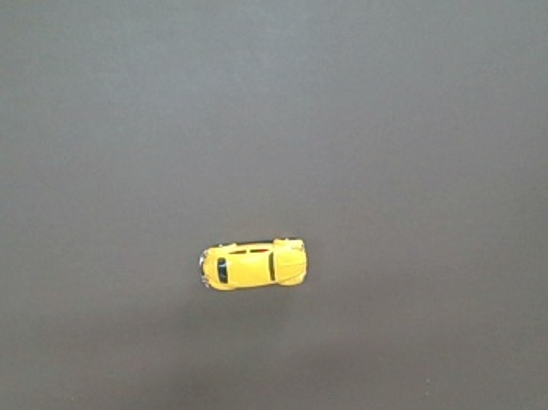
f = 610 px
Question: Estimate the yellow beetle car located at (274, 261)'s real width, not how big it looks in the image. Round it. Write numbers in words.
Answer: Four centimetres

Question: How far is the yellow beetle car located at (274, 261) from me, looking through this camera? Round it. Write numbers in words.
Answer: Sixty centimetres

